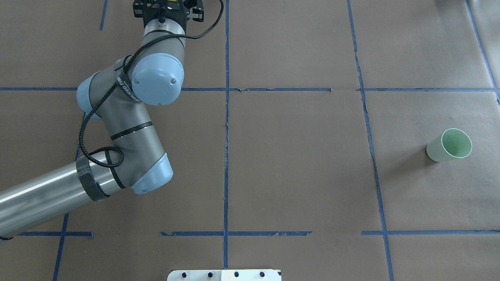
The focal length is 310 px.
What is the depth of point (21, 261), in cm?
73.1
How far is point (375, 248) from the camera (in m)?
0.747
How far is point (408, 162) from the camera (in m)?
0.822
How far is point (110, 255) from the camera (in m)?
0.736
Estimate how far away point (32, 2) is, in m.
1.004
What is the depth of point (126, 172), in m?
0.507
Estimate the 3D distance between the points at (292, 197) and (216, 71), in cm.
42.6
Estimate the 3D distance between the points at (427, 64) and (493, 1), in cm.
37.2
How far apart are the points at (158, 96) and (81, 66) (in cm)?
57.8
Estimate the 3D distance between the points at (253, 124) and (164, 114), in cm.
25.4
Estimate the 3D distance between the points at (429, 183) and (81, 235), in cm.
89.9
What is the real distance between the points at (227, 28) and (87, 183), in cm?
66.4
